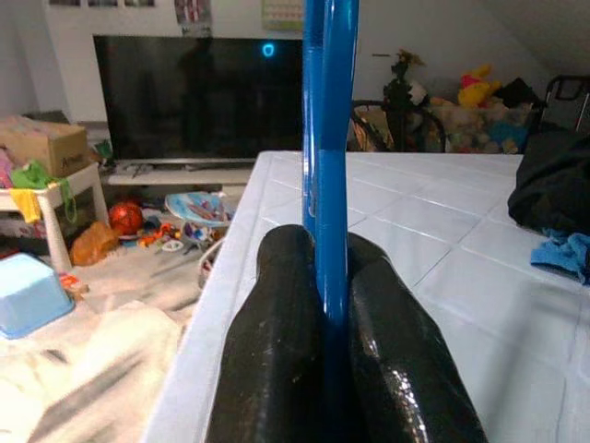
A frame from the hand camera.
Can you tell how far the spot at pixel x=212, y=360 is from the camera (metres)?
0.240 metres

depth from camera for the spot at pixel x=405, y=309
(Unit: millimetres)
62 millimetres

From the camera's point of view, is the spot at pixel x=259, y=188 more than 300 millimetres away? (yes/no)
yes

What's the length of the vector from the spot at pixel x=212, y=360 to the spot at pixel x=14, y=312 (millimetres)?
1402 millimetres

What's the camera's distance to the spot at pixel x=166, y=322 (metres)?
1.335 metres

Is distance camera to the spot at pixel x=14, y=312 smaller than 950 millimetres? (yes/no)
no

